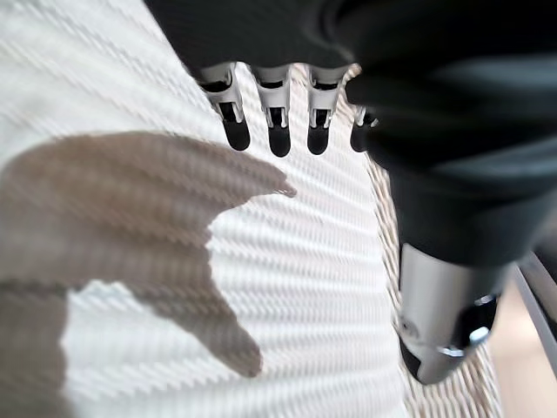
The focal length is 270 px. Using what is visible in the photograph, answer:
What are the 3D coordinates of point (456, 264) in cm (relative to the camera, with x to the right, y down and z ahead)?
(3.8, 0.9, 6.0)

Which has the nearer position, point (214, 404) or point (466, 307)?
point (466, 307)

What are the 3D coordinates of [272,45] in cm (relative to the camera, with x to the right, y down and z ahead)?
(-0.3, -4.5, 6.8)

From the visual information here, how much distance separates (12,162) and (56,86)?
0.125 feet

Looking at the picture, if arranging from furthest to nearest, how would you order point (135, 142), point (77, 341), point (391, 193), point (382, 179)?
point (382, 179) → point (135, 142) → point (77, 341) → point (391, 193)

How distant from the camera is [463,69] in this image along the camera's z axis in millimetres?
42

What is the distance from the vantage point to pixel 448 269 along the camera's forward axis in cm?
6.2

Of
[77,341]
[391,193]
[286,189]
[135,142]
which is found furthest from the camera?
[286,189]

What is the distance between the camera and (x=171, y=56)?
0.150m

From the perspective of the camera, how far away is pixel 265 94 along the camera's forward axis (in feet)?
0.398

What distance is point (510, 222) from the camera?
0.051 metres

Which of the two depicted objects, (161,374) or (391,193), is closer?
(391,193)

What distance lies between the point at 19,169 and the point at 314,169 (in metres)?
0.177

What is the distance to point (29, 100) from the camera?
4.01 inches

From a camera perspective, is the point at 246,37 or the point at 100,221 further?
the point at 100,221

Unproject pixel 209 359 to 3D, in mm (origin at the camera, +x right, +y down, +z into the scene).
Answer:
(-34, 60, 121)

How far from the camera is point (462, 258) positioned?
0.059 meters

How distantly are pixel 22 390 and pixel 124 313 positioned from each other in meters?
0.034

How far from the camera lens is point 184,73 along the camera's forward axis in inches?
6.09

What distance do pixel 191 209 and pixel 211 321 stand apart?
0.055 m

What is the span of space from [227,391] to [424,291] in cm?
9.9

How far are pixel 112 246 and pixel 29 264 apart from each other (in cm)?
2.5

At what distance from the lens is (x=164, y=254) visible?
0.121m
